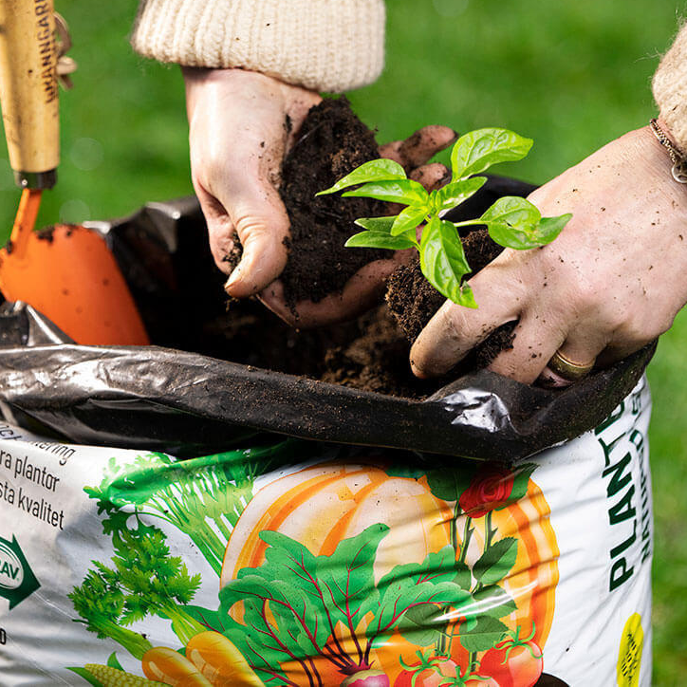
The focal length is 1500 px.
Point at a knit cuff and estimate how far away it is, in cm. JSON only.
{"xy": [259, 27], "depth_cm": 76.4}
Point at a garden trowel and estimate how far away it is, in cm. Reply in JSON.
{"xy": [34, 136], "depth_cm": 79.2}
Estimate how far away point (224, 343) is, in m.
0.855
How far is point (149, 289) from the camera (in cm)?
89.4
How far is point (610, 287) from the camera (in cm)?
63.2
